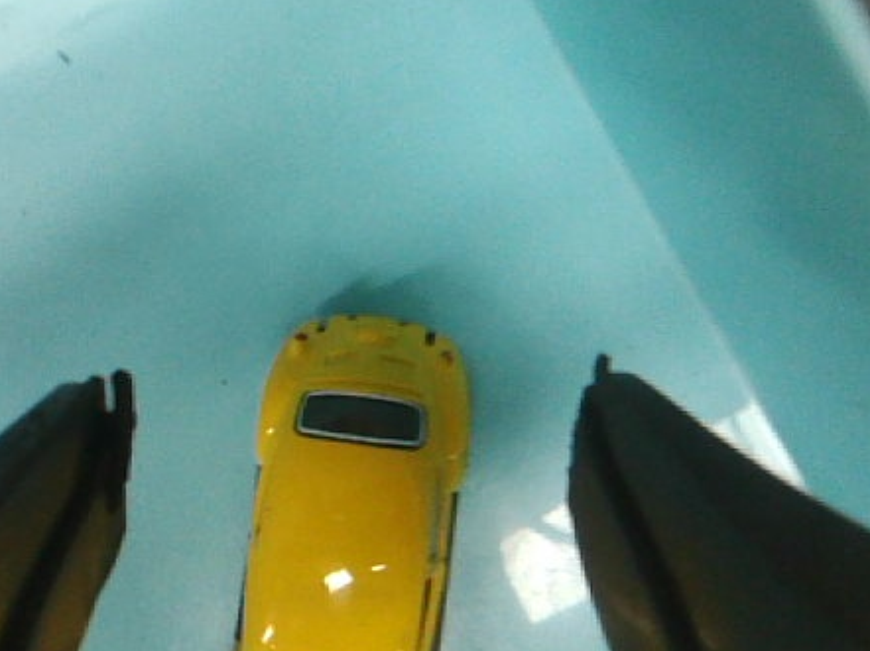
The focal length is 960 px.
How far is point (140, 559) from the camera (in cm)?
22.9
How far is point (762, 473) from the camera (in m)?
0.086
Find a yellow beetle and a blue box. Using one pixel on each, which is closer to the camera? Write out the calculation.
Yellow beetle: at (351, 535), depth: about 19.0 cm
Blue box: at (304, 83), depth: about 23.7 cm
Compare the depths: 19.0 < 23.7
Closer: yellow beetle
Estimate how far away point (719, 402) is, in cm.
22.2
